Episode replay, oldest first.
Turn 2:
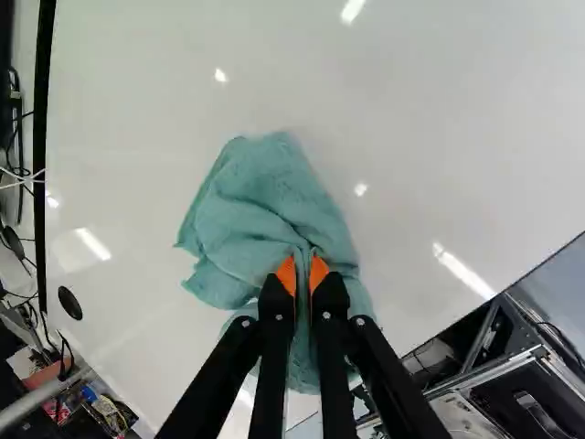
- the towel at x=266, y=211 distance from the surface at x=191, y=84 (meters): 0.15
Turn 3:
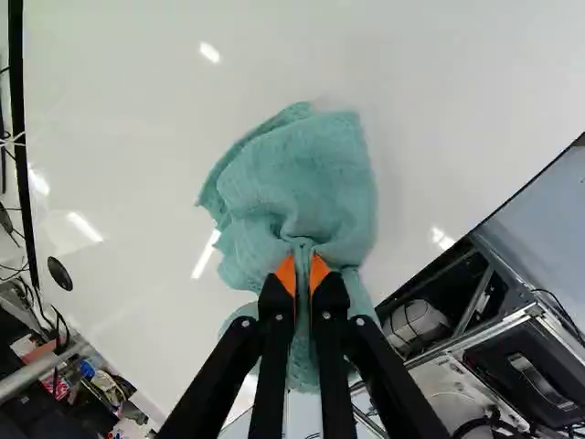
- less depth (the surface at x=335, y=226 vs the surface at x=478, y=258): surface at x=335, y=226
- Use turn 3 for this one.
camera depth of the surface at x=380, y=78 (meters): 0.16
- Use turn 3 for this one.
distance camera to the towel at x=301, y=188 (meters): 0.17
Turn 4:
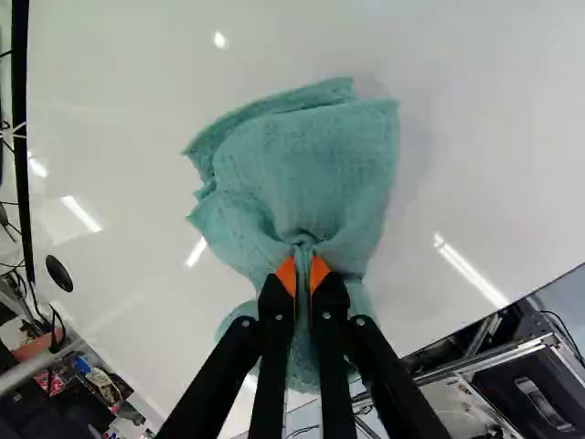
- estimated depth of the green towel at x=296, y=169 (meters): 0.16
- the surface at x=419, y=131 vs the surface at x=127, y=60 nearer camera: surface at x=419, y=131
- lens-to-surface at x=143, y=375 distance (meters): 0.47
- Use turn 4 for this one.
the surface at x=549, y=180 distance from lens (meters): 0.13
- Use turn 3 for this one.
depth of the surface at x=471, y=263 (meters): 0.58
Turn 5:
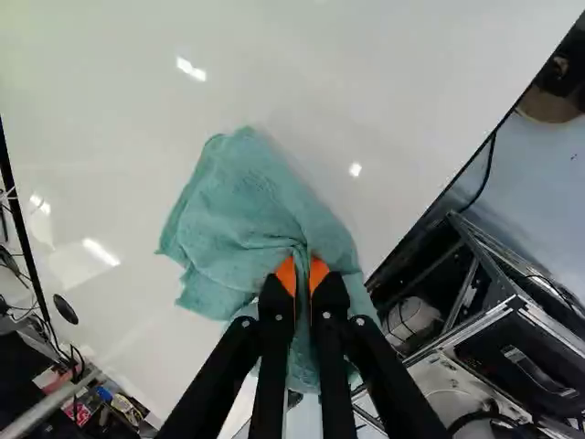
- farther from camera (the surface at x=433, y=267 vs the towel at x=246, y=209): surface at x=433, y=267
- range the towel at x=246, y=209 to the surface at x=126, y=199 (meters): 0.20
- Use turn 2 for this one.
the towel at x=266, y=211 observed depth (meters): 0.19
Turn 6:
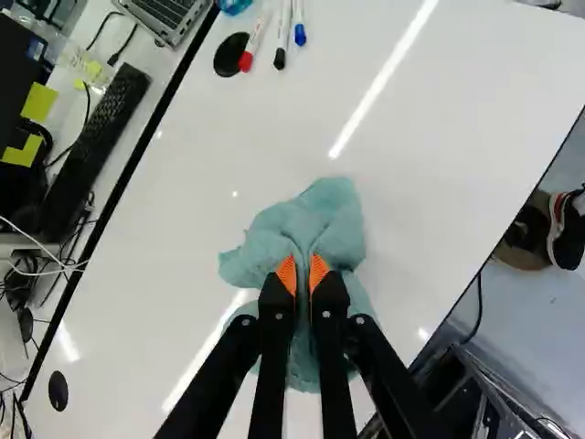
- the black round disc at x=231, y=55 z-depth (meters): 0.40
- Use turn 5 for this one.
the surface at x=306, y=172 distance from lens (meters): 0.18
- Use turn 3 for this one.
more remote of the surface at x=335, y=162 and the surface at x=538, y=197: surface at x=538, y=197
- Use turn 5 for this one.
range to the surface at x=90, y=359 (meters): 0.59
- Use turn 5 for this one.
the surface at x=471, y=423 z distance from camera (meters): 0.39
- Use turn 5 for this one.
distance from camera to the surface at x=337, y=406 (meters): 0.08
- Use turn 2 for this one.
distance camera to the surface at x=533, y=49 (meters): 0.13
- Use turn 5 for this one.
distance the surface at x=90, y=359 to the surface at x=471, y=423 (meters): 0.92
